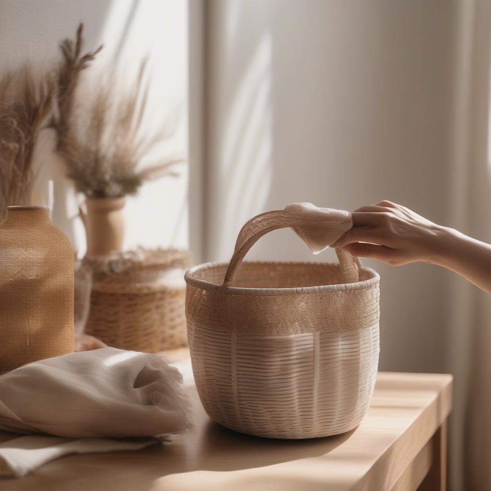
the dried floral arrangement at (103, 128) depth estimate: 6.2 ft.
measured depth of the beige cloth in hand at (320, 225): 4.5 ft.
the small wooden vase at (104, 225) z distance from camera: 6.2 ft.
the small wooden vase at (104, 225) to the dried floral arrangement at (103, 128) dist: 0.6 ft.
